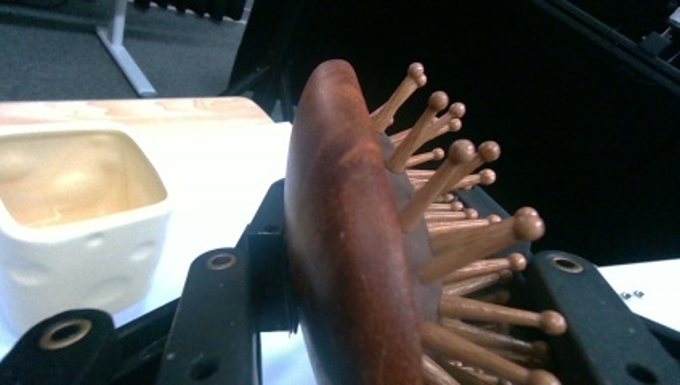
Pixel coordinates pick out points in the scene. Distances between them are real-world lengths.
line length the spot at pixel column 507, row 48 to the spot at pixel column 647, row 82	12.4 inches
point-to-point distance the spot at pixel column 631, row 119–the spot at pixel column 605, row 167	4.9 inches
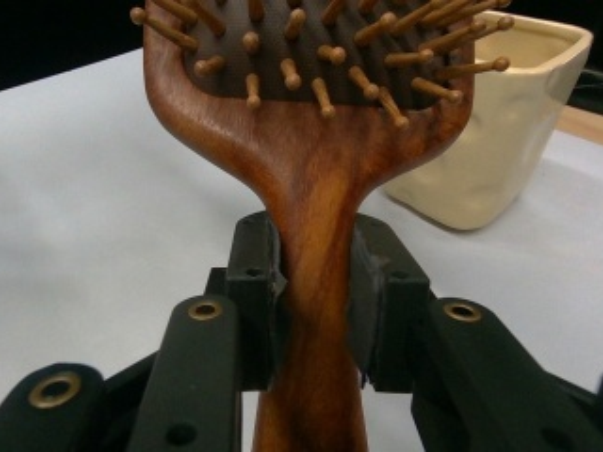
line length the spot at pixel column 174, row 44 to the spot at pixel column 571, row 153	14.0 inches
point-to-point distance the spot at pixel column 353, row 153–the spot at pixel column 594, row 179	12.4 inches
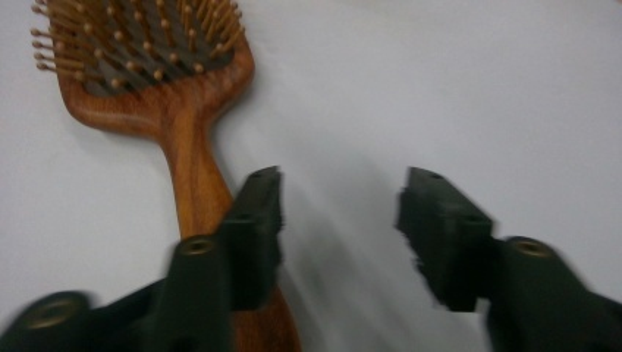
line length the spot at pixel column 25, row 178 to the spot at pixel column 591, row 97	11.3 inches
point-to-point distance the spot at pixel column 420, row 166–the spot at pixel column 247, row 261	4.2 inches
